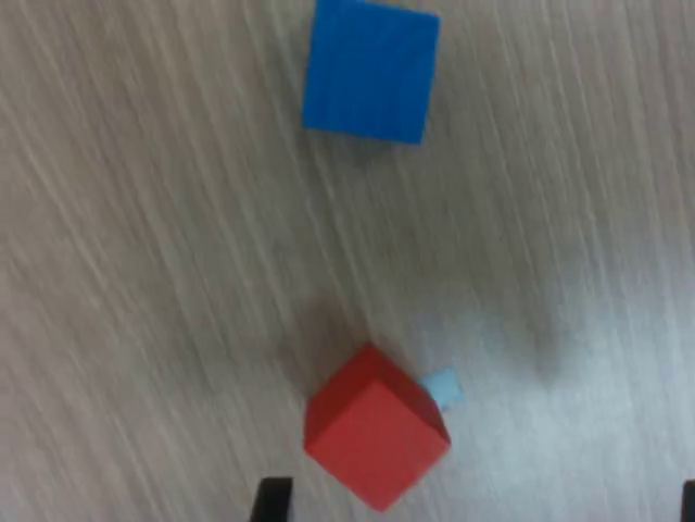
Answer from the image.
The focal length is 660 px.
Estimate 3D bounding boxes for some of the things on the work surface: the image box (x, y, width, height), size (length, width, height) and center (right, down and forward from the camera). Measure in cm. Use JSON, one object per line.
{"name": "red cube", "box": [304, 344, 147, 167], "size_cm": [2.6, 2.6, 2.6], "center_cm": [0.7, 4.0, 16.8]}

